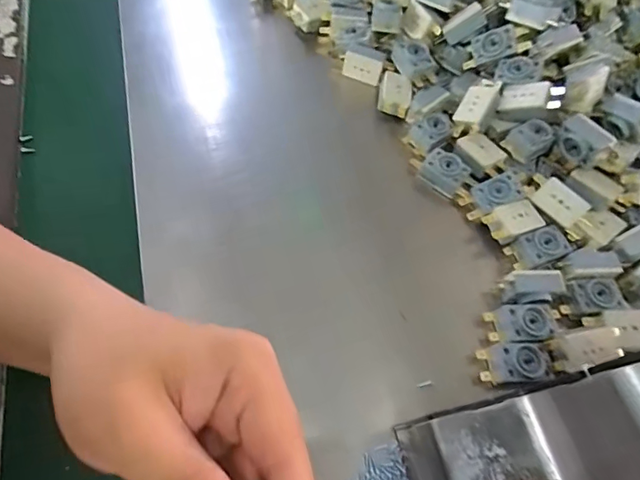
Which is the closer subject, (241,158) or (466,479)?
(466,479)

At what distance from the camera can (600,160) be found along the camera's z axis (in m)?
0.353

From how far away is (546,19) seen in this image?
379 mm

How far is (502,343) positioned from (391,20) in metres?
0.310

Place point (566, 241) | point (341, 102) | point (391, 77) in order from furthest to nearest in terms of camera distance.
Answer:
point (341, 102) > point (391, 77) > point (566, 241)

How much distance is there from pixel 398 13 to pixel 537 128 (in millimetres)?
173

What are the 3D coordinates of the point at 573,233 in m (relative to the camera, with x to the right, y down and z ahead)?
(0.203, -0.006, 0.347)

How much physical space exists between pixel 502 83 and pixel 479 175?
0.091 metres

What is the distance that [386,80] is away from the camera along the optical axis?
41.8 cm

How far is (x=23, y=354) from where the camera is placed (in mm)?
217

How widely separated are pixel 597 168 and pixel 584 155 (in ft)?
0.071

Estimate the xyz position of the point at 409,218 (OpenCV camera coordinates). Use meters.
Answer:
(0.084, -0.020, 0.407)

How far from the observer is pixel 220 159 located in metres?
0.575

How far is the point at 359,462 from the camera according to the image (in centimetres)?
27.0

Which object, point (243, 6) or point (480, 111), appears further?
point (243, 6)

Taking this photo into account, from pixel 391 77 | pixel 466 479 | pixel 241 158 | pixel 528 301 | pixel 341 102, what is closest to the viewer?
pixel 466 479

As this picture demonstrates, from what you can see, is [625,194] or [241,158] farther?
[241,158]

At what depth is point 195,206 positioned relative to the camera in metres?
0.609

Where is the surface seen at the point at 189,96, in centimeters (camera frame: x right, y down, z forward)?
(-15.4, -16.9, 51.0)

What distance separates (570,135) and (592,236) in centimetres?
8.3

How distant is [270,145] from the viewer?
1.860ft

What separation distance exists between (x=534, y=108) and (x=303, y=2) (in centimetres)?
26.1

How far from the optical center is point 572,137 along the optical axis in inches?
13.65
